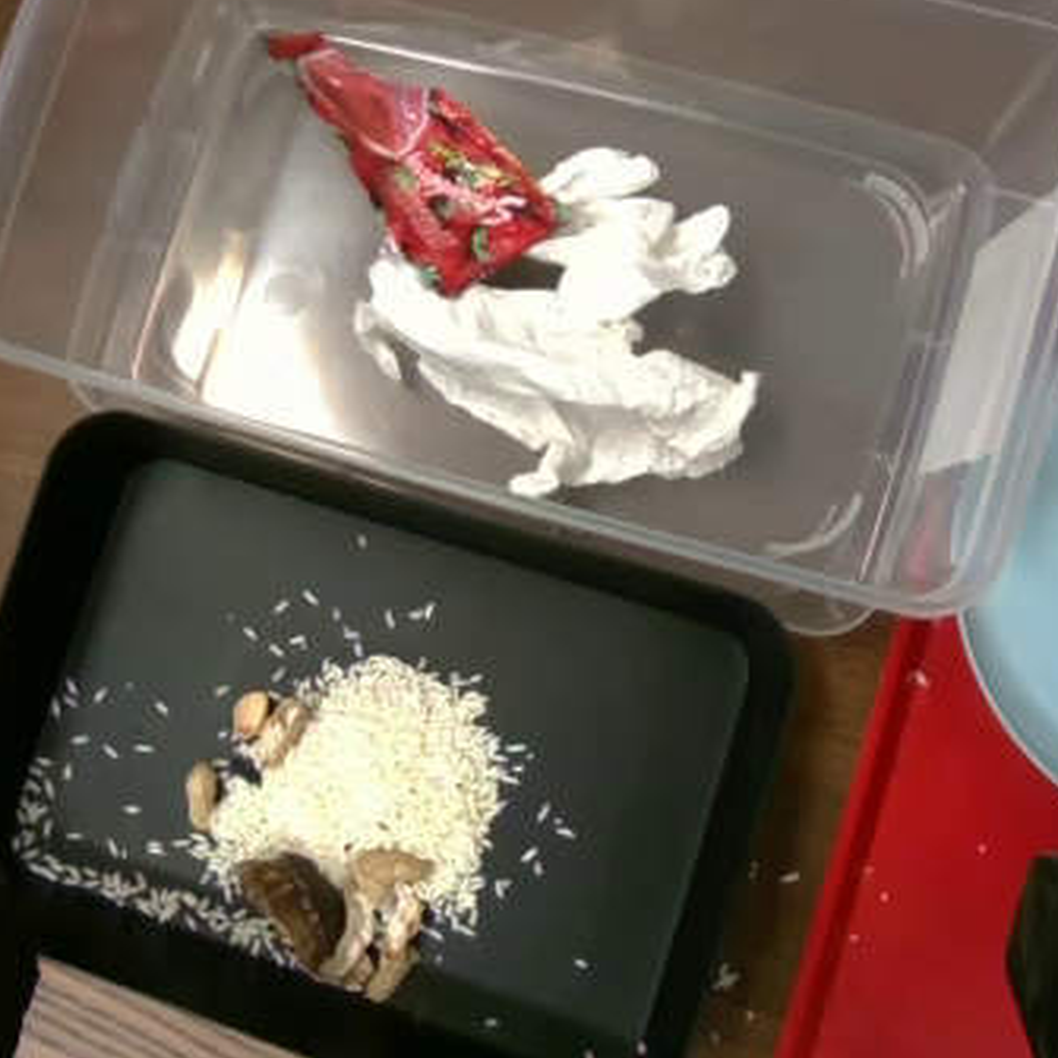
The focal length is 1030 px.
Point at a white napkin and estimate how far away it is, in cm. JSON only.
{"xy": [630, 415], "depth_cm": 35.0}
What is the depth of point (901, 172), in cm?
37.9
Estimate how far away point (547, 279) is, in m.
0.356
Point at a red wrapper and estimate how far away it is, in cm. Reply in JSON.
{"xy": [462, 200], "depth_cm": 36.5}
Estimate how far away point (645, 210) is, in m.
0.347
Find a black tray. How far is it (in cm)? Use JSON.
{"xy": [630, 664], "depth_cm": 37.2}
